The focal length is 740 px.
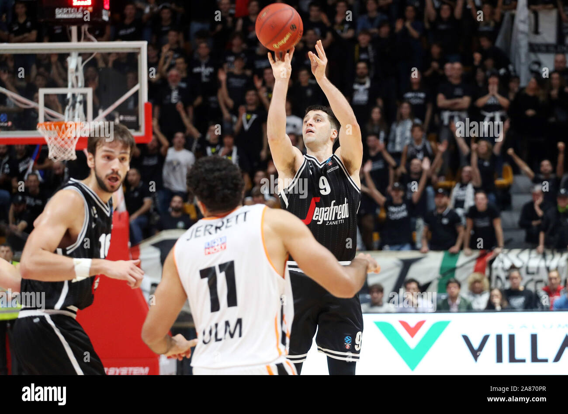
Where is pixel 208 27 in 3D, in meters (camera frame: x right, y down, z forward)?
(-1.33, -3.15, 13.00)

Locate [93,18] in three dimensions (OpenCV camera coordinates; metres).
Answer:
(-2.02, -2.00, 7.87)

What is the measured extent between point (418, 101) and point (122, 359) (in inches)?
254

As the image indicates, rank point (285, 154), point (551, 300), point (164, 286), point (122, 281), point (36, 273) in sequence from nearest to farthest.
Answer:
point (164, 286), point (36, 273), point (285, 154), point (122, 281), point (551, 300)

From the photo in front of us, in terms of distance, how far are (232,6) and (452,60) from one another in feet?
12.9

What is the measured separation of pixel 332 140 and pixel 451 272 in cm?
383

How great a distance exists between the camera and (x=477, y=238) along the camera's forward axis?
1005 cm

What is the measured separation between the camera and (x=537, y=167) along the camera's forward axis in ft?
38.2

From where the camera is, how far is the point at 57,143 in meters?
7.33

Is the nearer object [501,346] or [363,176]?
[501,346]

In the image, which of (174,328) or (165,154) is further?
(165,154)

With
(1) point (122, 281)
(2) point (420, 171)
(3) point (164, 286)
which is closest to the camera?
(3) point (164, 286)

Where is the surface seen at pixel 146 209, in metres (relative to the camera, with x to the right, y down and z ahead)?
(-1.94, 0.03, 10.46)

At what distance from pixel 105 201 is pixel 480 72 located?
830 centimetres

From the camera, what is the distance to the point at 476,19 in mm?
12820

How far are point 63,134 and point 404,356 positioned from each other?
162 inches

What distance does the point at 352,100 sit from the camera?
37.9 ft

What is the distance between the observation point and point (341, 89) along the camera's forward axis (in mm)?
11875

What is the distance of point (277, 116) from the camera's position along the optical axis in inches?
221

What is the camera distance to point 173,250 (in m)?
3.85

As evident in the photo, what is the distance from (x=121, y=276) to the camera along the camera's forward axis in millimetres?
4664

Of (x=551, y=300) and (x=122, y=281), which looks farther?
(x=551, y=300)

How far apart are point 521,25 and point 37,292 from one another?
10.5 metres
